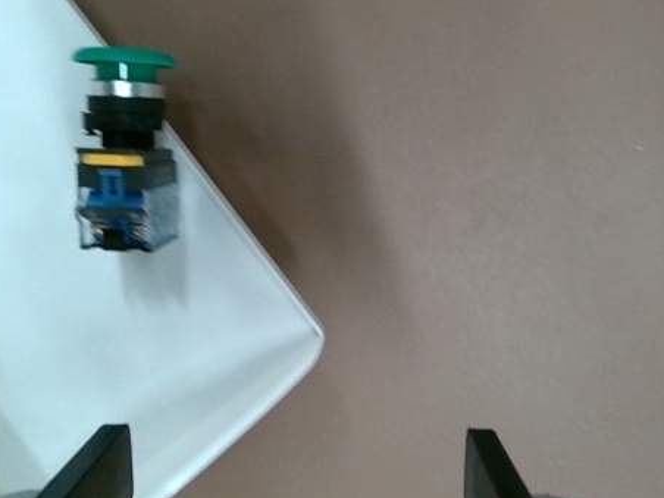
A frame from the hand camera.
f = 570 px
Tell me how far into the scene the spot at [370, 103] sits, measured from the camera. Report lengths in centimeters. Estimated at 31.4 cm.
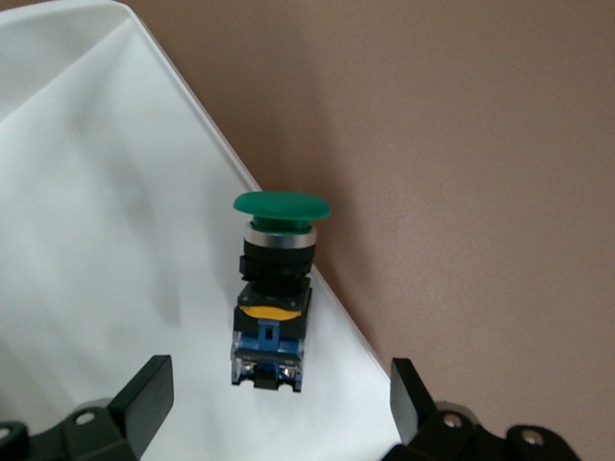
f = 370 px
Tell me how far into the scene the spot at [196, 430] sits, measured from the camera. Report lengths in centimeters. Estimated at 21.0 cm.
